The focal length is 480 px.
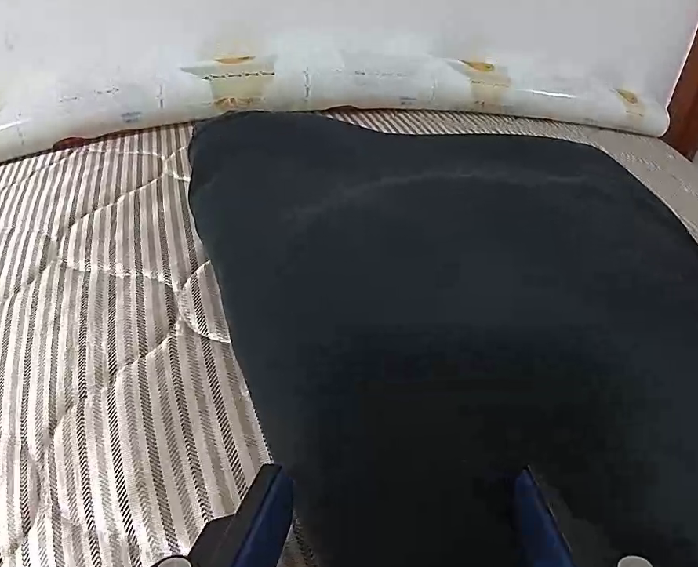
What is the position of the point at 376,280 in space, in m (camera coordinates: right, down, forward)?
(0.010, -0.001, 0.171)

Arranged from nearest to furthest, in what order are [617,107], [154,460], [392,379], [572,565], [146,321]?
[572,565]
[392,379]
[154,460]
[146,321]
[617,107]

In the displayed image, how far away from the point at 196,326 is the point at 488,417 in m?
0.148

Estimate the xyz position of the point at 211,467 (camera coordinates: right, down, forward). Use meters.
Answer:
(-0.055, 0.069, 0.172)

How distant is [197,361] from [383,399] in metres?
0.107

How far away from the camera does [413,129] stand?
0.431 meters

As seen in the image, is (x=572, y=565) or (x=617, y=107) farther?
(x=617, y=107)

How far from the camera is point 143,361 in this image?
0.681 feet

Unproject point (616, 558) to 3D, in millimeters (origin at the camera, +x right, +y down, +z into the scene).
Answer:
(47, 48, 65)

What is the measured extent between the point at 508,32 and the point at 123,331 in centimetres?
47.9

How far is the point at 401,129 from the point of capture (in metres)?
0.428

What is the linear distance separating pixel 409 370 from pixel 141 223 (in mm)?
218

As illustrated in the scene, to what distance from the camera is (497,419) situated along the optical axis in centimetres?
13.4

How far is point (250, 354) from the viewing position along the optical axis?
0.165 meters

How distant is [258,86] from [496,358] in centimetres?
34.7

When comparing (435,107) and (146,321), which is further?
(435,107)

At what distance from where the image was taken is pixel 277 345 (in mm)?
159

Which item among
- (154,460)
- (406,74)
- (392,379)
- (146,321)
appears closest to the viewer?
(392,379)

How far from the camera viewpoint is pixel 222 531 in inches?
3.27

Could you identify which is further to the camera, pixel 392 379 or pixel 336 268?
pixel 336 268

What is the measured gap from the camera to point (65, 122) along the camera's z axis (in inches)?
14.03

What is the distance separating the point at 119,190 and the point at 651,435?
0.345 meters

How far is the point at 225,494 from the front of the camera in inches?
6.48
